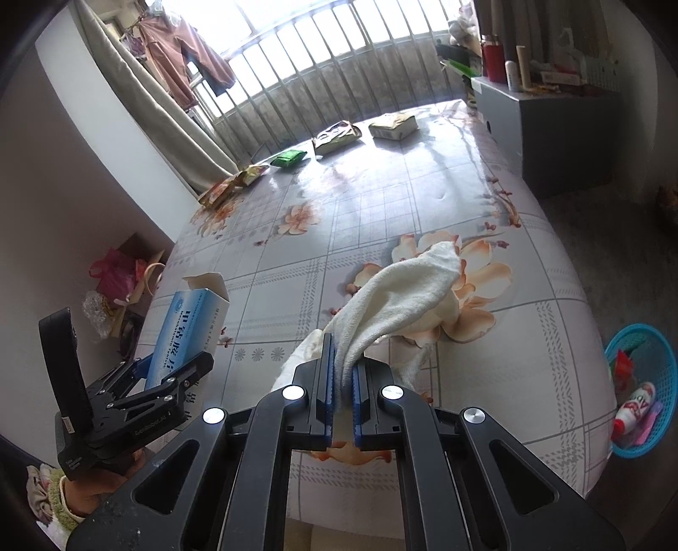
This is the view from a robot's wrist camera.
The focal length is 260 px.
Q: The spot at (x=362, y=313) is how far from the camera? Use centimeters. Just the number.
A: 11.1
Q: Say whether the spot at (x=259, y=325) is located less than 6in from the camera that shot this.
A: No
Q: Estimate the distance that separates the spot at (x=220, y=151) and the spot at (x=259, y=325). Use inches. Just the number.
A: 56.9
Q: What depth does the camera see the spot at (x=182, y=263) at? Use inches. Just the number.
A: 17.0
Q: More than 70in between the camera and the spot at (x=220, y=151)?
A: No
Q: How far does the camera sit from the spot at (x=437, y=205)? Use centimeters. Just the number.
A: 25.3
